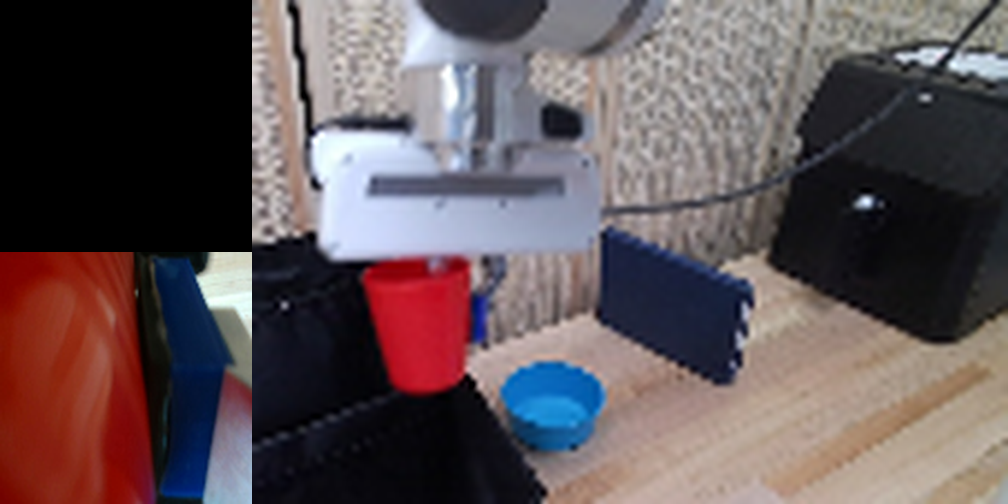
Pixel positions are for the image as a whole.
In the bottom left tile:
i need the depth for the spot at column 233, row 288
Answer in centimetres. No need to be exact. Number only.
36
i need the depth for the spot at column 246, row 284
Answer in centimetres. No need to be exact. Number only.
35
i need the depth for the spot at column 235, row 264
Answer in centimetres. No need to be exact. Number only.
34
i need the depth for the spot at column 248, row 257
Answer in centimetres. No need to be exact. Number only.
33
